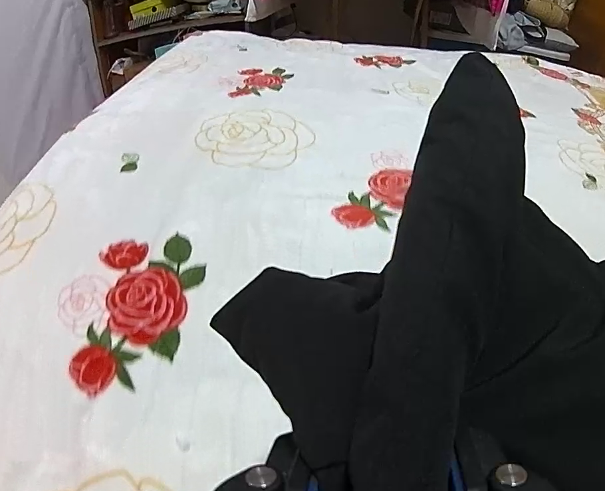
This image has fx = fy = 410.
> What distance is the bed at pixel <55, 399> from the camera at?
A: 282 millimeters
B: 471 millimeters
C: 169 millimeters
A
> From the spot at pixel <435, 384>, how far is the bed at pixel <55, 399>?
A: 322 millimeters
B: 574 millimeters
A
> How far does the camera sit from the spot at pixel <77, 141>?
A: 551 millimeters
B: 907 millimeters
A
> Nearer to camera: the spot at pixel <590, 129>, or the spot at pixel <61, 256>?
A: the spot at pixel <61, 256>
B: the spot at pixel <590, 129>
A
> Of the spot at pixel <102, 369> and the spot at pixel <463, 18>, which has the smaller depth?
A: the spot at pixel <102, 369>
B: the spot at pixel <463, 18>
A
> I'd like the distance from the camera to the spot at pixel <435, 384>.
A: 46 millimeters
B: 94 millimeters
B
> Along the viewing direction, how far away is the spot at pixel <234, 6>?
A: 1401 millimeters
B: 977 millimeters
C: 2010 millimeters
A
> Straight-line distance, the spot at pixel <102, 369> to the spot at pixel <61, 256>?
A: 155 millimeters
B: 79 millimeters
A
